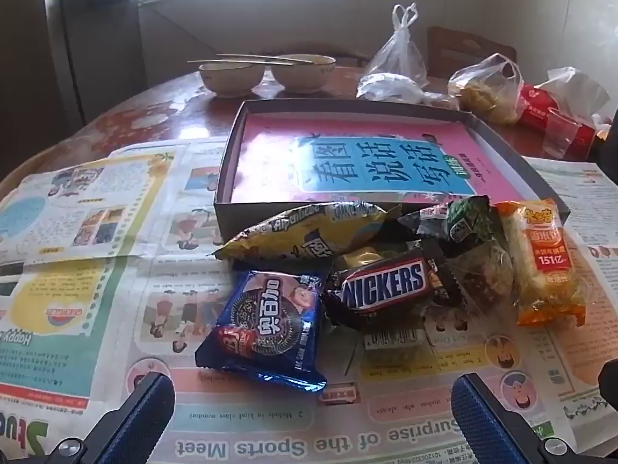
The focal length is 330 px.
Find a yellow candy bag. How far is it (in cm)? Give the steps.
Position in the image: (317, 230)
Edges: (233, 237), (380, 226)
Size in the image = √((380 − 233)² + (237 − 226)²) = 147 px
Actual size ≈ 8.6 cm
Distance from the camera = focal length × actual size / size in the image = 330 × 8.6 / 147 = 19.3 cm
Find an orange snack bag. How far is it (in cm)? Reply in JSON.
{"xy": [551, 284], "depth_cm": 16.3}
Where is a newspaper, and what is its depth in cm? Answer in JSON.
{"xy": [91, 282], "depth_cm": 20.5}
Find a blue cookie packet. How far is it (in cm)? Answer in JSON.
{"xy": [264, 335], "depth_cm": 16.1}
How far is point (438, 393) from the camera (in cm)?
16.6
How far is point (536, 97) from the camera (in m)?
0.459
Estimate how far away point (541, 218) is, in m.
0.189
